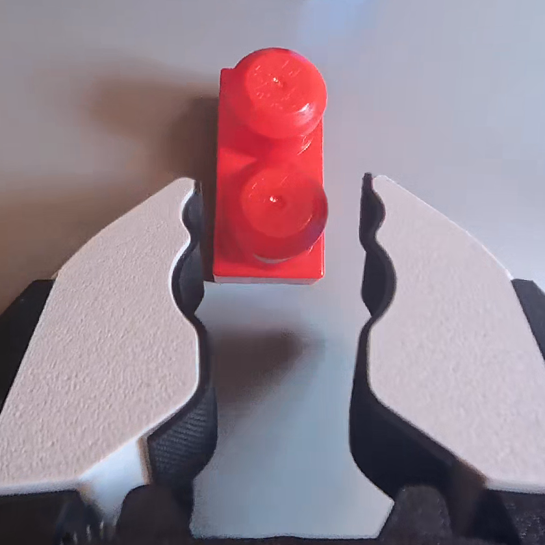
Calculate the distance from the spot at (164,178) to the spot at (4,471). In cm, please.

11.3 centimeters

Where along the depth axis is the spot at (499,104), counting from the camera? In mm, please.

182 millimeters

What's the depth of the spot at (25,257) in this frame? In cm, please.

15.8 centimeters

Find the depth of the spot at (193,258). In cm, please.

10.5 centimeters

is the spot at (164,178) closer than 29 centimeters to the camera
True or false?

true

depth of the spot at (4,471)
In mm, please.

67 millimeters

